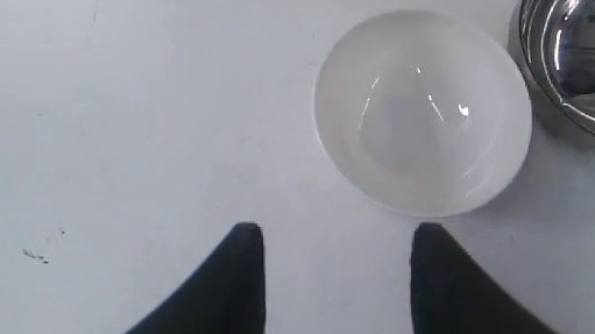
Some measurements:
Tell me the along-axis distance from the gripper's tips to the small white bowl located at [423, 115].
approx. 0.217 meters
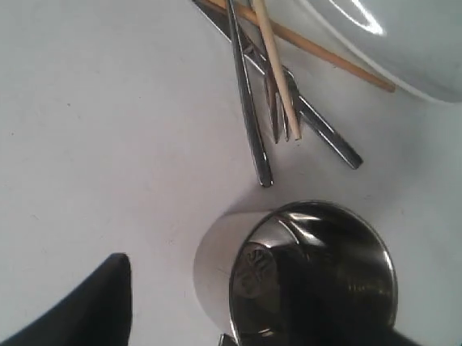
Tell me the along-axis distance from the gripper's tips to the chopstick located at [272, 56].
approx. 0.164 meters
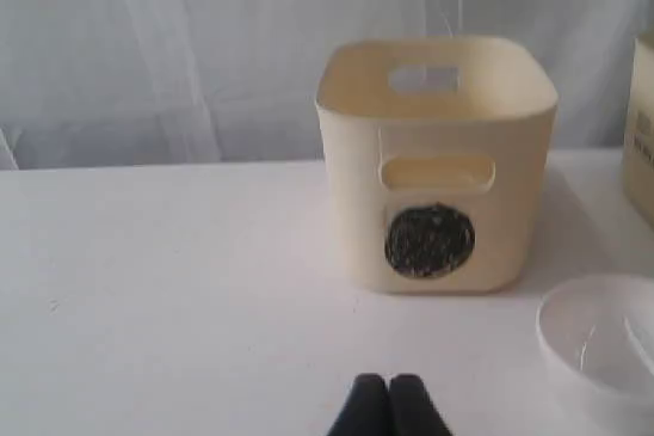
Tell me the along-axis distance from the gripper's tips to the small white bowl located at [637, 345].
approx. 0.249 meters
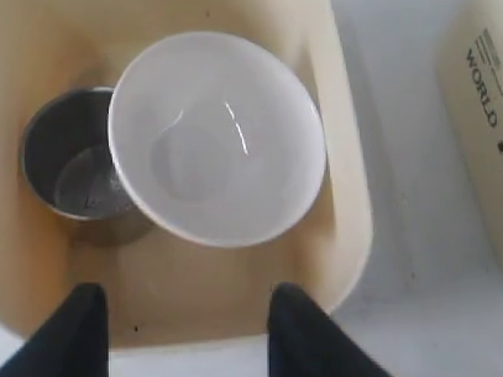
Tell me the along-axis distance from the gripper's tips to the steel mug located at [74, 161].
approx. 0.288 meters
